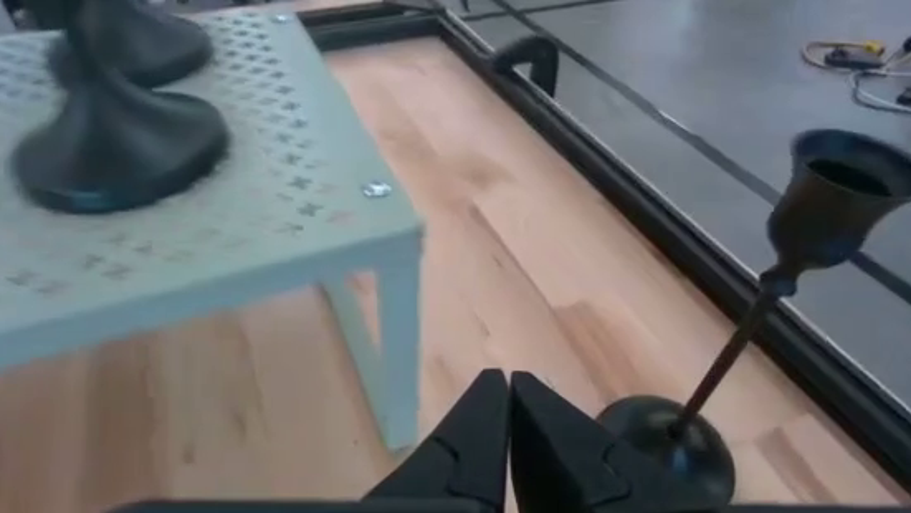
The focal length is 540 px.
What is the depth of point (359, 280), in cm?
34.4
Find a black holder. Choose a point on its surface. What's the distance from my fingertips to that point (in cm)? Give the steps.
Where the fingertips would meet: at (510, 392), depth ≈ 10.9 cm
Black holder: at (134, 141), depth ≈ 17.0 cm
Ahead = object depth - fingertip depth = 17.0 - 10.9 = 6.1 cm
Right of the fingertips ≈ -11.4 cm
Down from the fingertips ≈ -7.0 cm
Straight-line distance = √(ahead² + right² + down²) = √(6.1² + (-11.4)² + (-7.0)²) = 14.7 cm
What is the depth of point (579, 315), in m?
0.328
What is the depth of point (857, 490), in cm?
25.1
